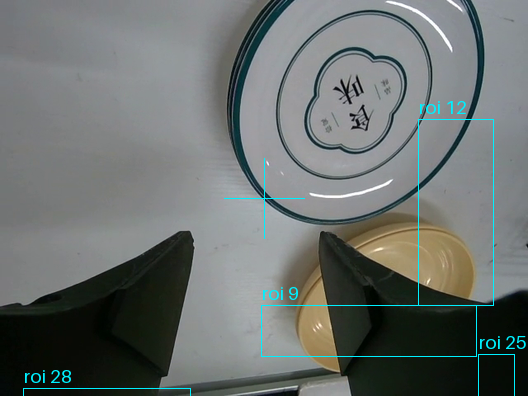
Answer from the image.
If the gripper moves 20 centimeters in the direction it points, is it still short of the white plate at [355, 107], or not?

no

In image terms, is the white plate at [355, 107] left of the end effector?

no

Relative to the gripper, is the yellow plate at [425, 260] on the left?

no

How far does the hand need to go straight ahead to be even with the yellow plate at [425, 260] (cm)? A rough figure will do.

9 centimeters

